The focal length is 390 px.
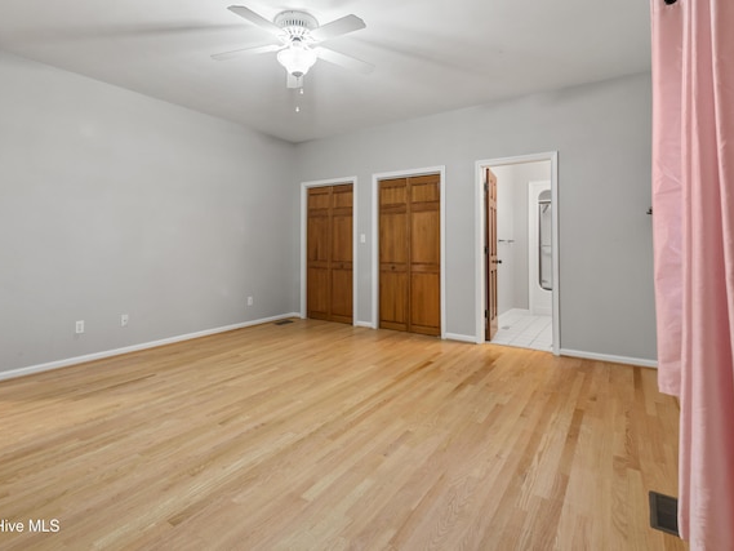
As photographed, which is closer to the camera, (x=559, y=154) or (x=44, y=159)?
(x=44, y=159)

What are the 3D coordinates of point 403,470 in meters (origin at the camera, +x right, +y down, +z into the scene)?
(0.17, 0.95, 1.92)

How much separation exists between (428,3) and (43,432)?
143 inches

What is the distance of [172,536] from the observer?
1443 mm

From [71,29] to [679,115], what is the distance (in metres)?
3.80

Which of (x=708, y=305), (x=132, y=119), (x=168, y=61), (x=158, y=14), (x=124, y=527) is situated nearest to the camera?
(x=708, y=305)

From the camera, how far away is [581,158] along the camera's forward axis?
395cm

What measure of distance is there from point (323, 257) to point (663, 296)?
490 centimetres

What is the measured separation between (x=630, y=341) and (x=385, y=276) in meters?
2.80

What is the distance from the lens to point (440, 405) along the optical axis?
2723 millimetres

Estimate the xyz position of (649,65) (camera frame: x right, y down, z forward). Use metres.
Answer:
(2.46, -1.83, 3.48)

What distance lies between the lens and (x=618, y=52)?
3.29 m

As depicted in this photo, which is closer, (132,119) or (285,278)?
(132,119)

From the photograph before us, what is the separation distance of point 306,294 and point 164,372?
2883 mm

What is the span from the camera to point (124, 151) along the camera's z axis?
3.98 metres

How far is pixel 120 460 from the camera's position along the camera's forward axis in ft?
6.46

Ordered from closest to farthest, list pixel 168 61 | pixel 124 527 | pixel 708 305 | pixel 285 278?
pixel 708 305 < pixel 124 527 < pixel 168 61 < pixel 285 278

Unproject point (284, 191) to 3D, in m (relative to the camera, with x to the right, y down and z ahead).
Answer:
(-1.27, -1.29, 5.93)

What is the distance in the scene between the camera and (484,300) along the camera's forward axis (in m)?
4.65

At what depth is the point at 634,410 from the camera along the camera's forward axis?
8.71ft

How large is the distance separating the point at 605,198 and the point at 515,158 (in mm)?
979

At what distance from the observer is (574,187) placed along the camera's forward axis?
399 centimetres

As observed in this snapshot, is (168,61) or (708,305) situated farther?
(168,61)
